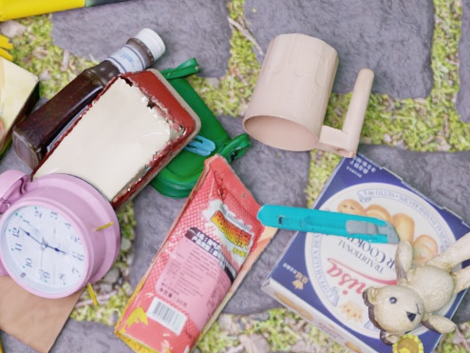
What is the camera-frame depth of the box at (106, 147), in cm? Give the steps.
Edges: (42, 176), (149, 69)
Real span parallel to the image plane ≈ 15.0 cm
Apparent span = √((149 - 42)² + (176 - 69)²) = 151 px
Focal length ≈ 870 px
Distance = focal length × real span / apparent span = 870 × 15.0 / 151 = 86.4 cm
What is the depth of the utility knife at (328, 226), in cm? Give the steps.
Edges: (257, 212), (397, 233)
Real span parallel to the image plane ≈ 14.7 cm
Apparent span = √((397 - 257)² + (233 - 212)²) = 142 px
Distance = focal length × real span / apparent span = 870 × 14.7 / 142 = 90.1 cm
